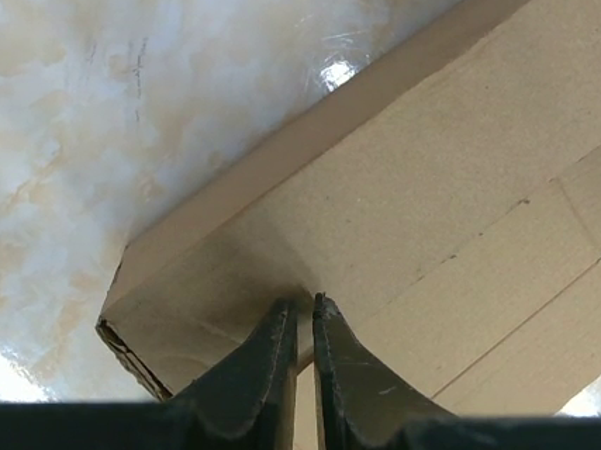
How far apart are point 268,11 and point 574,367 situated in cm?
22.0

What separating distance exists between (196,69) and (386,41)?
81 millimetres

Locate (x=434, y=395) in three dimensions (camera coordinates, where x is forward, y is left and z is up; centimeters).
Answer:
(25.3, -6.2, -8.0)

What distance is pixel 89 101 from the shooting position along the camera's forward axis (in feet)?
0.707

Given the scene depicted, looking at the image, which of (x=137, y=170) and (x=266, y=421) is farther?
(x=137, y=170)

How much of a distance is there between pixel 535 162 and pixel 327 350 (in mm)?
91

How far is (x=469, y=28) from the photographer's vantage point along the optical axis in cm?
16.7

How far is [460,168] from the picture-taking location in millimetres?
152

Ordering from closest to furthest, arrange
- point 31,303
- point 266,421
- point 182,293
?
point 266,421 → point 182,293 → point 31,303

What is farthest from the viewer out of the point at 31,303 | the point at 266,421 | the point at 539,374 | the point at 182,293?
the point at 539,374

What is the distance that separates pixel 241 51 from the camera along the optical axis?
22.5 centimetres

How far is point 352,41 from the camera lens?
0.234m

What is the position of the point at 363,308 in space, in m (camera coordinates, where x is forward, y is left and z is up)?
(0.153, -0.018, -0.023)

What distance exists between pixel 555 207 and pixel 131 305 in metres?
0.199

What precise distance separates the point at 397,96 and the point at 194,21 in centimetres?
11.1

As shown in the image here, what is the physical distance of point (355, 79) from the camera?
9.26 inches

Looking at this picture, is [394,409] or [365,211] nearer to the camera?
[394,409]

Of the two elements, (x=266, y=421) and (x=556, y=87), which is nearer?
(x=266, y=421)

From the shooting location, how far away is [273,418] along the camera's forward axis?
80mm

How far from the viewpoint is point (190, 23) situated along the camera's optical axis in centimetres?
22.0

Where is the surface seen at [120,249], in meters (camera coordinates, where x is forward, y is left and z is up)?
(0.223, 0.073, -0.010)

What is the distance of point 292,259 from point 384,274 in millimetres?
27

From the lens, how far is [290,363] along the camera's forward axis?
4.88 inches
